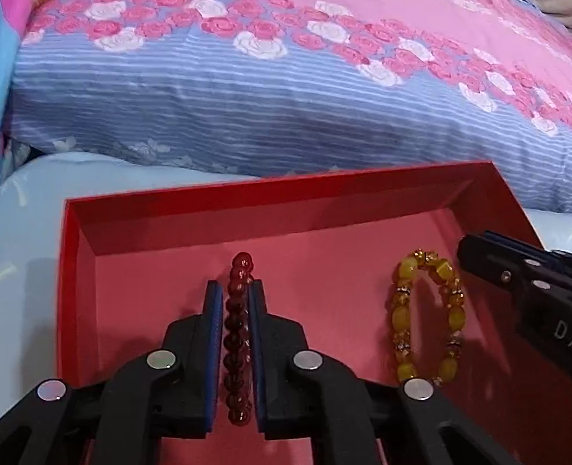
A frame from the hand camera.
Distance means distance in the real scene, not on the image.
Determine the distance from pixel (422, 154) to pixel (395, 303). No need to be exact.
About 5 inches.
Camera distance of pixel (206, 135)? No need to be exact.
About 9 inches.
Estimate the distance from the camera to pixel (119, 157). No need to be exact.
About 10 inches.
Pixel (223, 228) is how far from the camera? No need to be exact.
About 7 inches.
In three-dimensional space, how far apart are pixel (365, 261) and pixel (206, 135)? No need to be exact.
About 5 inches.
